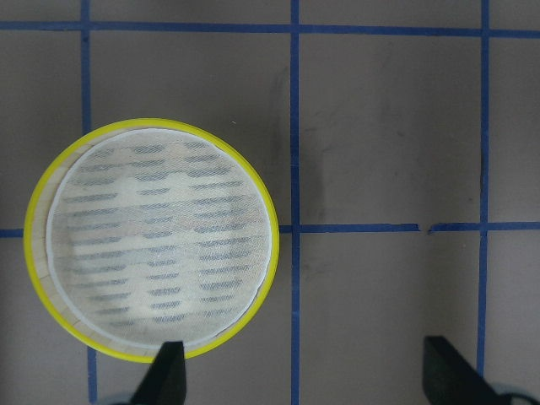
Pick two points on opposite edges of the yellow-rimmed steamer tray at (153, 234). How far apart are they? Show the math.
Real size ≈ 24.3 cm
Opposite edges: (25, 256), (277, 222)
Size in the image = sqrt((277 - 25)^2 + (256 - 222)^2) = 254 px
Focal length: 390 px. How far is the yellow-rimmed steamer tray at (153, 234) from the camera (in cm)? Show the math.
Depth = focal length * real size / size in the image = 390 * 24.3 / 254 = 37.3 cm
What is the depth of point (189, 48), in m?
0.47
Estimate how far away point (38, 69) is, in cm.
46.5
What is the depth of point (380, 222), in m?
0.49
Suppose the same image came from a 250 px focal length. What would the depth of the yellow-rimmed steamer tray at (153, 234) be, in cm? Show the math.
Depth = focal length * real size / size in the image = 250 * 24.3 / 254 = 23.9 cm
